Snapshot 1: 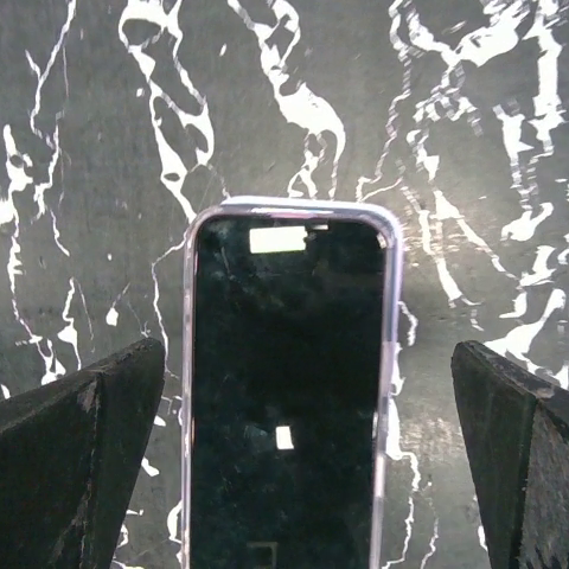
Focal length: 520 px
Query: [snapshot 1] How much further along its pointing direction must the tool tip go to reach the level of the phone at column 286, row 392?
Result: 0.011 m
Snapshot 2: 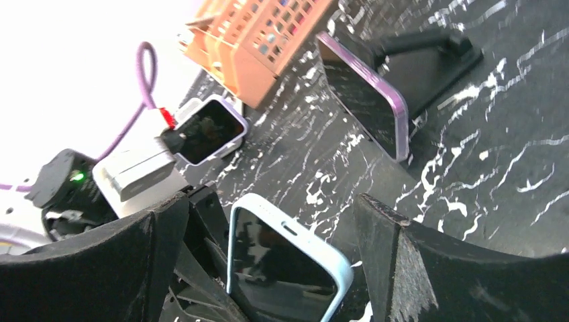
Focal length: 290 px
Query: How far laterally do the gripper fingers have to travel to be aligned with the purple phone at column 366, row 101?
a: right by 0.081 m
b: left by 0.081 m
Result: a
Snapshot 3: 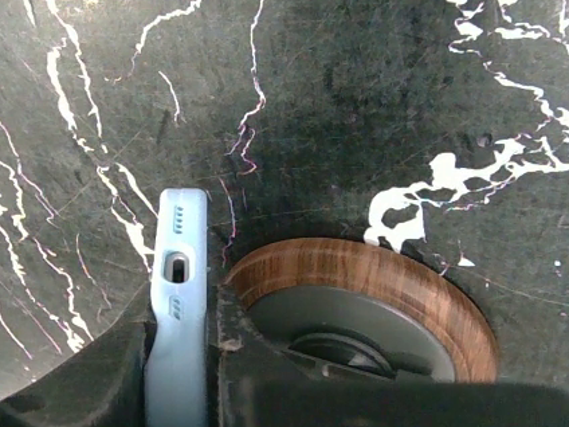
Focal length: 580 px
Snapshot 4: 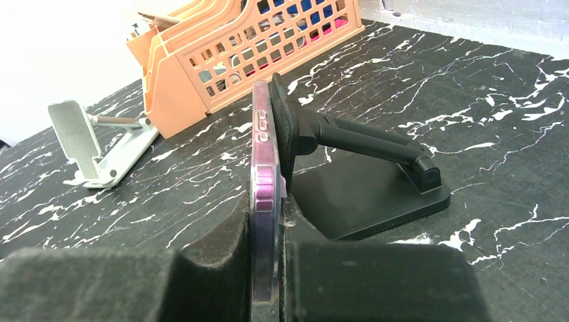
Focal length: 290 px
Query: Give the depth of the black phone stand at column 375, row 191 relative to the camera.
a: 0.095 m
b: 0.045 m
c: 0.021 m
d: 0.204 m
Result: d
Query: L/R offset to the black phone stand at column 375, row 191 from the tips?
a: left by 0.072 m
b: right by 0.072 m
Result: b
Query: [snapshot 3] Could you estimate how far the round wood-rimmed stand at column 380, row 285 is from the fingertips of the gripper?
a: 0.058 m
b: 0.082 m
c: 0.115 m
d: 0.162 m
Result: a
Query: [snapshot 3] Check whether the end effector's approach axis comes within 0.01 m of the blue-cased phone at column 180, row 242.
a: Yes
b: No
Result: b
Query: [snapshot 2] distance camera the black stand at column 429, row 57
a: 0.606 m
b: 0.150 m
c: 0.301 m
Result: c
